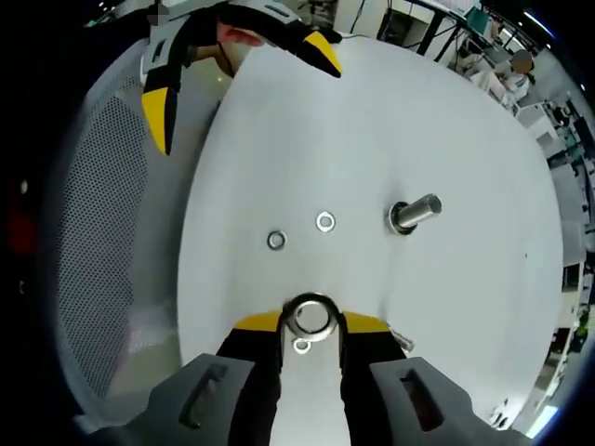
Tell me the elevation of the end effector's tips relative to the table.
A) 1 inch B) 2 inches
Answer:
B)
